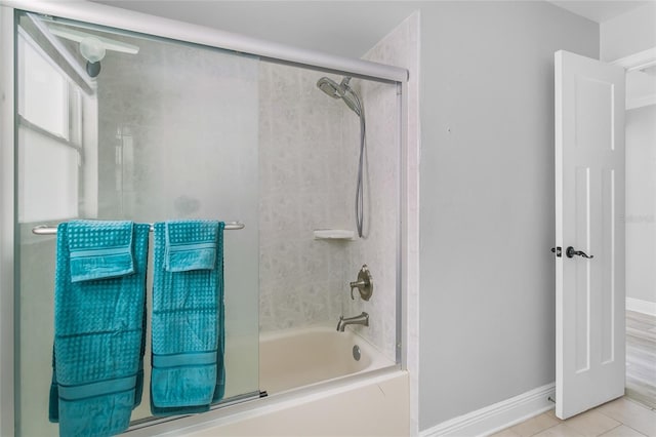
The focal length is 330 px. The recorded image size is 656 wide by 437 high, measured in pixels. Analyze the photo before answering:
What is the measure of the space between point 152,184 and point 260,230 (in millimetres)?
985

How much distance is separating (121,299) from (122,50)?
2.89 ft

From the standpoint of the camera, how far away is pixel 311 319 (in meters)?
2.37

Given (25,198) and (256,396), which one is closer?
(25,198)

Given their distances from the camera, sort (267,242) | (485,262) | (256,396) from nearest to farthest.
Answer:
(256,396) < (485,262) < (267,242)

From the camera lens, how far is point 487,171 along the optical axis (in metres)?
1.77

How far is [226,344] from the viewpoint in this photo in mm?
1328

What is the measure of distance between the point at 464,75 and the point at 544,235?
1.04 metres

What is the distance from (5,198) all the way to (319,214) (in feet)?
5.38

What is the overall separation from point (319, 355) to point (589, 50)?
2658mm

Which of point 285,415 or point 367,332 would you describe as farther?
point 367,332

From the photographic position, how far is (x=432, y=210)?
1.63 m

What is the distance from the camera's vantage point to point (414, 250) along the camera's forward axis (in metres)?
1.63

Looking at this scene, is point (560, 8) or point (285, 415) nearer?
point (285, 415)

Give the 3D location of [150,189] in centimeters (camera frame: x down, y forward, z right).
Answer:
(-11, 125, -67)

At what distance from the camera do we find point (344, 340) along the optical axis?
219 centimetres

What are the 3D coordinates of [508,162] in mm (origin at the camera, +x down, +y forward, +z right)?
(-306, 1828, 990)

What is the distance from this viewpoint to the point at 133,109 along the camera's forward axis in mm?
1241

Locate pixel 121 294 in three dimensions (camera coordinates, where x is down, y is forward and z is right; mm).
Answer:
(254, 1111, -687)

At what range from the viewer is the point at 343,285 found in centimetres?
241

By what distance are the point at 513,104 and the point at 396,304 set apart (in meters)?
1.27

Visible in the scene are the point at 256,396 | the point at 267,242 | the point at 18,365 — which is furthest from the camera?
the point at 267,242

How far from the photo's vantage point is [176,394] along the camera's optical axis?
116 centimetres
